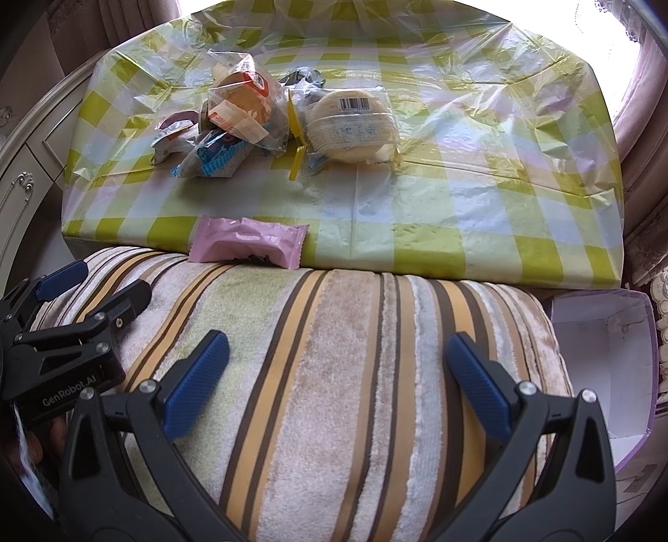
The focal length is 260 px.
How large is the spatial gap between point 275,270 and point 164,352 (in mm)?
87

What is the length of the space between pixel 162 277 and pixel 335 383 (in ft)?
0.444

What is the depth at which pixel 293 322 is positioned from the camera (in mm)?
118

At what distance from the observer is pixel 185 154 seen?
0.820 ft

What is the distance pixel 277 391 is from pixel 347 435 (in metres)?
0.033

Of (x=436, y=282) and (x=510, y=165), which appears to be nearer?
(x=436, y=282)

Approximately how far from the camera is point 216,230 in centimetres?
16.8

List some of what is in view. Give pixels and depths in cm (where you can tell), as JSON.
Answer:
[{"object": "striped cushion", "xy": [334, 375], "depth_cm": 9.8}, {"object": "open purple box", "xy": [605, 354]}, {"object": "round wrapped bun", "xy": [351, 125], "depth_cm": 18.6}]

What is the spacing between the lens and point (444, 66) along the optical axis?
355mm

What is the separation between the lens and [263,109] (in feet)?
0.559

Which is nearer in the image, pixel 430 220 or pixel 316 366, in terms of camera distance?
pixel 316 366

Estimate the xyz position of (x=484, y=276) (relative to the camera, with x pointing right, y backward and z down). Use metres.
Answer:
(0.114, -0.176, 0.013)

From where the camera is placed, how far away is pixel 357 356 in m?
0.105

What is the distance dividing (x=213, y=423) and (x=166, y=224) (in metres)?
0.196

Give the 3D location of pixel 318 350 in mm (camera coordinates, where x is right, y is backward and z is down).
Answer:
(-9, -106, 39)

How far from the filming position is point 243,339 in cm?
11.0

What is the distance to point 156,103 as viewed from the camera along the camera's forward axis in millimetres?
327
